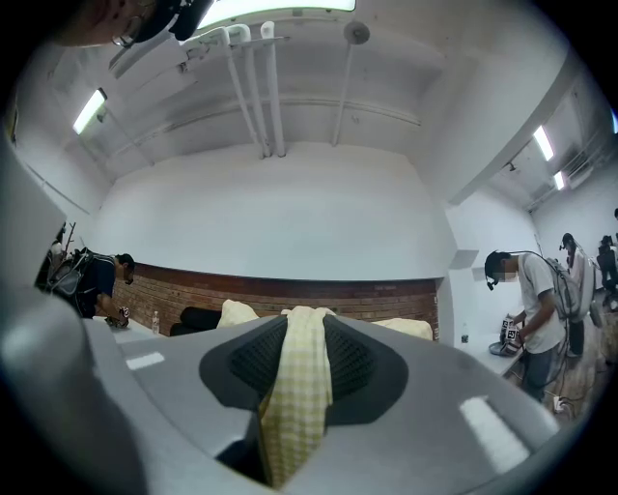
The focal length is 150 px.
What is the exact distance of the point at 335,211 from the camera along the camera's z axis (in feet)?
4.179

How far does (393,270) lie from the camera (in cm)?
111.0

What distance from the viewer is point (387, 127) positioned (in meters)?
1.339

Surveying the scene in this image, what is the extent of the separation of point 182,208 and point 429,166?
9.244ft

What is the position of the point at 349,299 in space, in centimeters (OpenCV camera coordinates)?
(33.5, 44.6, 114.6)

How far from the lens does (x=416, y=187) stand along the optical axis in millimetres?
1424

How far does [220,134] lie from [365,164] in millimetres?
1857

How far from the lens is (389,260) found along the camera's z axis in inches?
44.70

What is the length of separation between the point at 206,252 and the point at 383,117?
2.339 meters

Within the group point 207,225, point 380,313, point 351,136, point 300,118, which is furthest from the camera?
point 351,136

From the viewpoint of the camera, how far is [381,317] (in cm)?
109.3

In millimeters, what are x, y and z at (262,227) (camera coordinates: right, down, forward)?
(-398, -153, 1209)

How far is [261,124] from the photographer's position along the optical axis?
3.750 feet

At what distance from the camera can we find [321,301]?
1141mm

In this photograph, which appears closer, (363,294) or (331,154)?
(363,294)

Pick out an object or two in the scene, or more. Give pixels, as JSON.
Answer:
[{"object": "fabric", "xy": [294, 388]}]

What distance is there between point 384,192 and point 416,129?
1.060m

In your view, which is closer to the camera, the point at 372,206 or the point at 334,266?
the point at 334,266
